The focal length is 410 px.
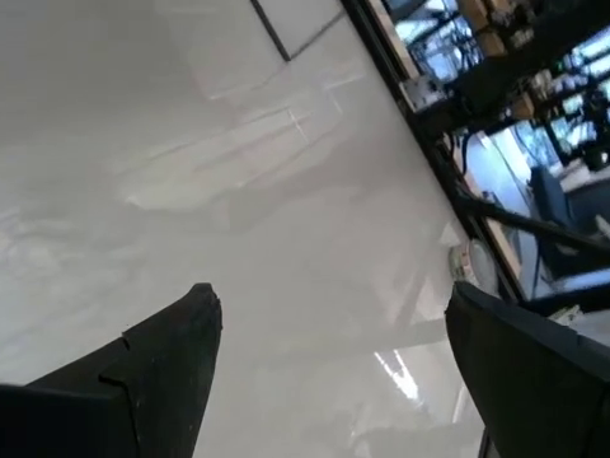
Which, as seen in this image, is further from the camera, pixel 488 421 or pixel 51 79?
pixel 51 79

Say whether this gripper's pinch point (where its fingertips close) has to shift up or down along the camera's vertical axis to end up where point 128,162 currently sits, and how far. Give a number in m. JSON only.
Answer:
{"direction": "up", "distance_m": 0.069}

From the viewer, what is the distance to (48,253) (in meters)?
0.238

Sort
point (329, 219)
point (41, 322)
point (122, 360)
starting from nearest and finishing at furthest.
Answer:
point (122, 360), point (41, 322), point (329, 219)

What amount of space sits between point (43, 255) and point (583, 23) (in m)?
0.616

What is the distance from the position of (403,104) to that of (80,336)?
2.023ft

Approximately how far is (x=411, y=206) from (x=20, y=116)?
49.2 centimetres

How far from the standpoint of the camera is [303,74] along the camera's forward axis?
519 millimetres

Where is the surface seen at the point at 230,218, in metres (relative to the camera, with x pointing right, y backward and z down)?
(-0.063, -0.350, -0.009)

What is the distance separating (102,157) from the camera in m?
0.284

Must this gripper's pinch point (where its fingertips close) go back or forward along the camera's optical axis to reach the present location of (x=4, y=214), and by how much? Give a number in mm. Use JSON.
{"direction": "forward", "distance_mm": 119}

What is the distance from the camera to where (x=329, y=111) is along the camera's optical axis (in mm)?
536

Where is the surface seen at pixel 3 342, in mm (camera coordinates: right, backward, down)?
(-157, -208, 59)

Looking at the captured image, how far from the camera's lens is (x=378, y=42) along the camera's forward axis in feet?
2.276

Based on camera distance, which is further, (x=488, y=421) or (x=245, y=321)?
(x=245, y=321)

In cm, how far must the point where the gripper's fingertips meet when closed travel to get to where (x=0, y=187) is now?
22.4

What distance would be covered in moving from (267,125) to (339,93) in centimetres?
18.5

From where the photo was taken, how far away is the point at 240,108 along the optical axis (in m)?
0.409

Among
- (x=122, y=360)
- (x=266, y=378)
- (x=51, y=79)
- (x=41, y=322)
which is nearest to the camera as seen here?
(x=122, y=360)

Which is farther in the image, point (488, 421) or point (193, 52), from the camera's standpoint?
point (193, 52)

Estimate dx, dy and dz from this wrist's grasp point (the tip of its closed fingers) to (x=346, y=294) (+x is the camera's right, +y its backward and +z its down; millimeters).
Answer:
(35, -320, 48)

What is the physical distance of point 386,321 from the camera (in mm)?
466

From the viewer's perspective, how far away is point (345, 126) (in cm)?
55.2

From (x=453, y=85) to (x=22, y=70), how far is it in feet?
1.918

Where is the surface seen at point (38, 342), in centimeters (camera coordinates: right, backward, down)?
(-14.6, -22.0, 6.2)

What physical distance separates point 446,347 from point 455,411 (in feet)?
0.255

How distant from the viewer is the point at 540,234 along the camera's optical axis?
686 millimetres
